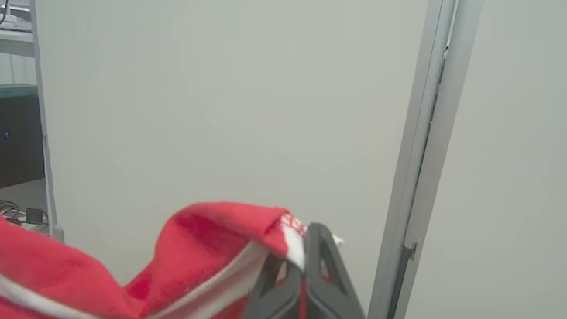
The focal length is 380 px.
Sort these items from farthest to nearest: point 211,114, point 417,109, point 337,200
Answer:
point 211,114 > point 337,200 > point 417,109

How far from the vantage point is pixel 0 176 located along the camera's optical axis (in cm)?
207.5

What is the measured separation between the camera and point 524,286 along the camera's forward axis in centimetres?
55.0

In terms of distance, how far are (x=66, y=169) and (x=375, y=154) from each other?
34.71 inches

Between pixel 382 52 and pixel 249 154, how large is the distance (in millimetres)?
318

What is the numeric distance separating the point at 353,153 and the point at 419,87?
0.150 metres

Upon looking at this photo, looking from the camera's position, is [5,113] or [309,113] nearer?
[309,113]

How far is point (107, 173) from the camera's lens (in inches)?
39.48

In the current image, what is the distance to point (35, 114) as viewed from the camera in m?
2.156

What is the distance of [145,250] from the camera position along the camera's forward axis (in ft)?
3.234

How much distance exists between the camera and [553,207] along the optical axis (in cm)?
51.9

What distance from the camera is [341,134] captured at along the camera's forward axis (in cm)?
67.1

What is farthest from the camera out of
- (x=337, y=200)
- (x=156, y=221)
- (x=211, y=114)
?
(x=156, y=221)

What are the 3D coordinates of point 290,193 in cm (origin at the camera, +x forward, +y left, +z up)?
(74.2, -1.2, -6.8)

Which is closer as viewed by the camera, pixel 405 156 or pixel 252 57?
pixel 405 156

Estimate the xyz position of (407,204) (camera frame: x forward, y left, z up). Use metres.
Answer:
(0.632, -0.208, -0.075)

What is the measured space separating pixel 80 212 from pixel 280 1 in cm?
81.6

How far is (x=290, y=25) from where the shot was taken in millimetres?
688

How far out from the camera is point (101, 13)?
0.910 m

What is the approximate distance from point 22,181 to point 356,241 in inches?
87.26

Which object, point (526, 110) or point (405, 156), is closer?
point (526, 110)

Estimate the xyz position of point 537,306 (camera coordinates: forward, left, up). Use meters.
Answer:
(0.543, -0.387, -0.223)

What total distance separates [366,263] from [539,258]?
0.898ft
